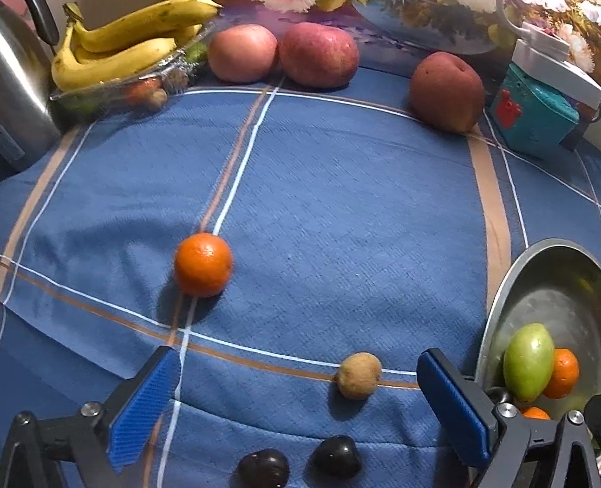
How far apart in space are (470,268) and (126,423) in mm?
207

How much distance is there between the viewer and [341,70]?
9.05 inches

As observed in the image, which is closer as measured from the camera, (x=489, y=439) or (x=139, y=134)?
(x=489, y=439)

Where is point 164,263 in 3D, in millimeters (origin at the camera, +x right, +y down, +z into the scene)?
(-91, 12, 174)

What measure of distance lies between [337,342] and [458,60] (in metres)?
0.27

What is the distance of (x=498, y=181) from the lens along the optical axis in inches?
8.30

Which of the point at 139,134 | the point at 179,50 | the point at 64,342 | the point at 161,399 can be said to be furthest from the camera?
the point at 139,134

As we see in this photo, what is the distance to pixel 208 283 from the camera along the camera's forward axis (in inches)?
5.77

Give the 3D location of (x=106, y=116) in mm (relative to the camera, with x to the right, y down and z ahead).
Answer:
(-217, -149, 244)

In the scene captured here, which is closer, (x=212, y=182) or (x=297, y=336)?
(x=297, y=336)

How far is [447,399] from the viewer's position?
0.08 m

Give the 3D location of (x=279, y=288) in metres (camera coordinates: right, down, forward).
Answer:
(-0.013, 0.026, 0.169)

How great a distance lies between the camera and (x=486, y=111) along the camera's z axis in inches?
10.57

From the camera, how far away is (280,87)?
10.00 inches

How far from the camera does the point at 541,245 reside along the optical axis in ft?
0.50

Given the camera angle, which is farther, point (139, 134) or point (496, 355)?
point (139, 134)

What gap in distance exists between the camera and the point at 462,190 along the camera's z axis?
0.664ft

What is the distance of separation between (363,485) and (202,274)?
0.503 ft

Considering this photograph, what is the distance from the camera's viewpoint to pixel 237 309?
16.3 centimetres

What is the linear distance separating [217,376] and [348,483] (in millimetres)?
100

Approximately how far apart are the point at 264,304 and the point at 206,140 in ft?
0.49

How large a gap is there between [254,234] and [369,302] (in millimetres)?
85

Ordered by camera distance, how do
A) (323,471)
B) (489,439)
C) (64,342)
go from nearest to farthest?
(489,439) → (323,471) → (64,342)
